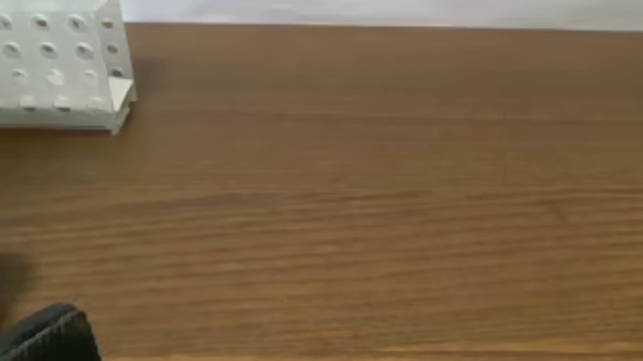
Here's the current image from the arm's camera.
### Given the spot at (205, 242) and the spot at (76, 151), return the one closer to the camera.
spot at (205, 242)

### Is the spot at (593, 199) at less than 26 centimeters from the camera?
no

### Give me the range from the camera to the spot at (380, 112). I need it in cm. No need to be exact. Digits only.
49

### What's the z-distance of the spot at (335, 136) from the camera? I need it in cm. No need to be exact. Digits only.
46

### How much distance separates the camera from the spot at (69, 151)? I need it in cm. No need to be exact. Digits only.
45

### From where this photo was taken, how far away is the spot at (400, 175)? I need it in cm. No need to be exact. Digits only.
42

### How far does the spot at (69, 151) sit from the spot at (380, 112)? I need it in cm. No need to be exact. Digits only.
21

